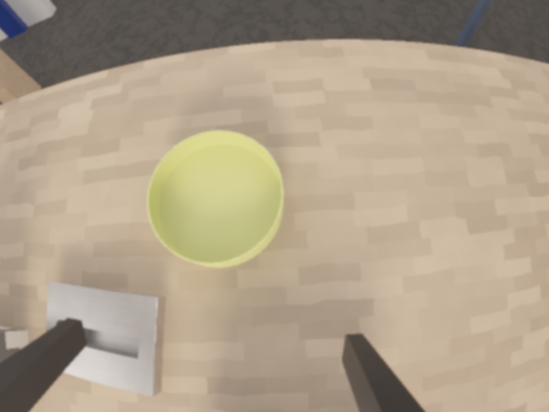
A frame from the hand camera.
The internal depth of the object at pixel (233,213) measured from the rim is 0.8 inches.
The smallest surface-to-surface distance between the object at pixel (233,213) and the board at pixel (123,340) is 1.4 inches.
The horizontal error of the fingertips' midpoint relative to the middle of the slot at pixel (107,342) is 4.4 inches.
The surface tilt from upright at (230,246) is 90 degrees.
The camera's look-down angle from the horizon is 75 degrees.
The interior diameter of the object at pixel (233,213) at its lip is 3.7 inches.
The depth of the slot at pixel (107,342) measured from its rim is 0.6 inches.
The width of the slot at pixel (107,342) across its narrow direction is 0.6 inches.
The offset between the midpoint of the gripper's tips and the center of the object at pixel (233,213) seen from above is 3.4 inches.
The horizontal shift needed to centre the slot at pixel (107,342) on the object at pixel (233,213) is 5.4 inches.
